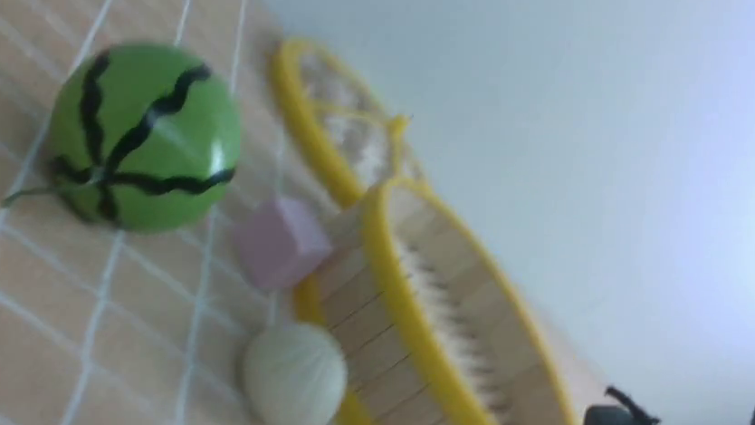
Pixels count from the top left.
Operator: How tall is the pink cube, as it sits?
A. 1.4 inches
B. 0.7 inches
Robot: A.
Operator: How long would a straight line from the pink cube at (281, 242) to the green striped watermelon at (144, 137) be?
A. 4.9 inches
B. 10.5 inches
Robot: A.
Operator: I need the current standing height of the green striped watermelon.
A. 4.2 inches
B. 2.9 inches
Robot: B.
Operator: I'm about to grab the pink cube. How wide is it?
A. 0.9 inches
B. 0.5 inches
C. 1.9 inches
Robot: C.
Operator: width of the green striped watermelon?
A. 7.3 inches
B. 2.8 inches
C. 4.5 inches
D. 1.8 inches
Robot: B.
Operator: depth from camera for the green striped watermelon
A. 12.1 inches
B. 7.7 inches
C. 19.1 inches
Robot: A.
